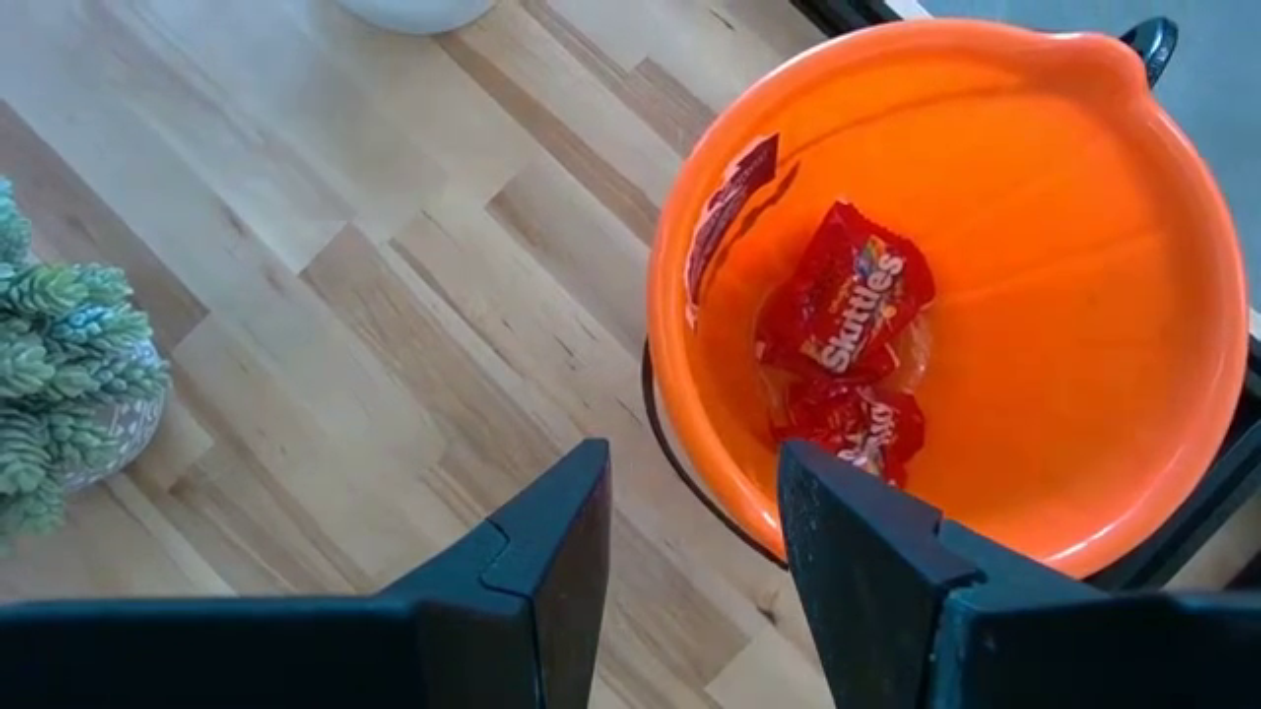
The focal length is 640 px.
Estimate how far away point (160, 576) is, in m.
0.314
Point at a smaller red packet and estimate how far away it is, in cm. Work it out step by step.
Position in the image: (856, 292)
Endpoints: (806, 374), (893, 234)
Size in the image = √((893 − 806)² + (374 − 234)²) = 165 px
Physical size ≈ 7.4 cm
Depth = focal length × physical size ÷ size in the image = 640 × 7.4 ÷ 165 = 28.7 cm
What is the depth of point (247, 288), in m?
0.322
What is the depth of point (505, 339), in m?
0.317
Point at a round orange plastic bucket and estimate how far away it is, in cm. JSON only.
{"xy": [988, 128], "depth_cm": 20.8}
